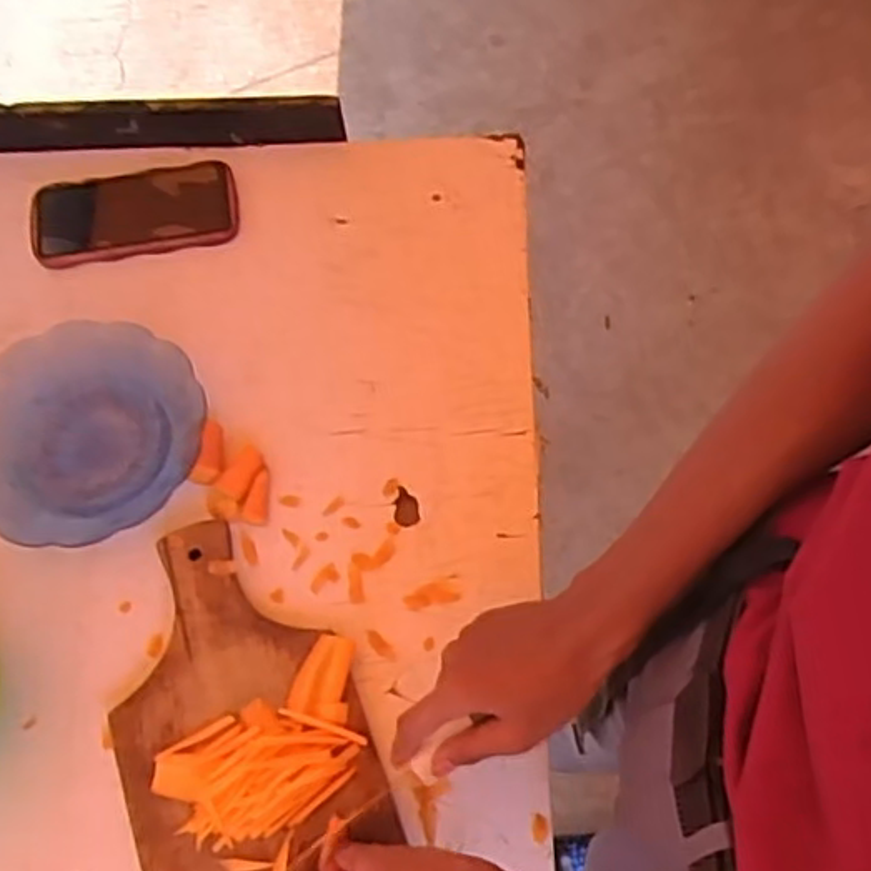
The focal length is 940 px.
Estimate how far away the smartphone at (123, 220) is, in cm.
78.9
